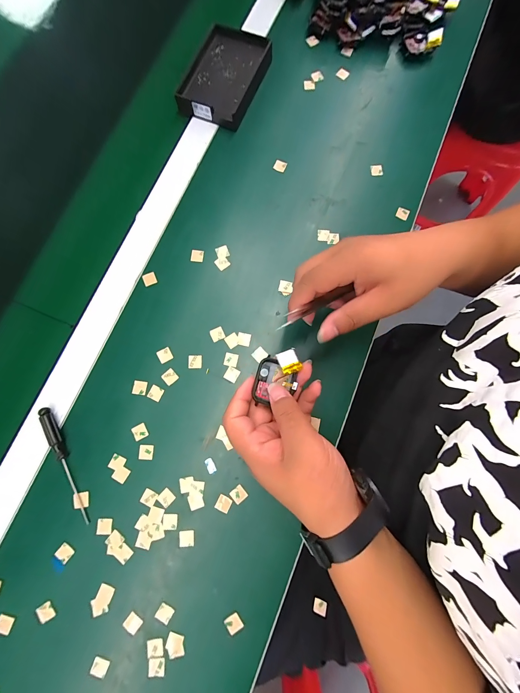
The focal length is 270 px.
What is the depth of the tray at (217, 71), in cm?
38.8
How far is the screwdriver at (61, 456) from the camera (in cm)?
29.8
